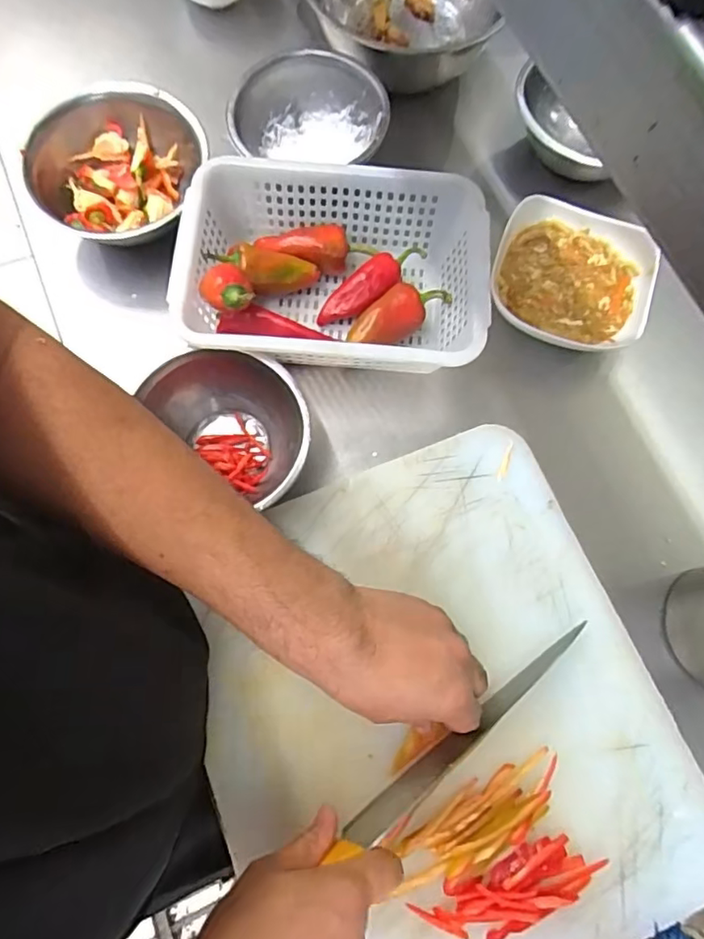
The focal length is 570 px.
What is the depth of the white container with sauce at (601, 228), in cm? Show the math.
Edge pixels: (495, 254), (651, 304)
Real size ≈ 16.2 cm
Size in pixels = √((651 − 495)² + (304 − 254)²) = 164 px
Distance = focal length × real size / size in pixels = 570 × 16.2 / 164 = 56.3 cm
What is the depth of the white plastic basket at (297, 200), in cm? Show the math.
Edge pixels: (172, 259), (489, 281)
Real size ≈ 29.4 cm
Size in pixels = √((489 − 172)² + (281 − 259)²) = 318 px
Distance = focal length × real size / size in pixels = 570 × 29.4 / 318 = 52.7 cm
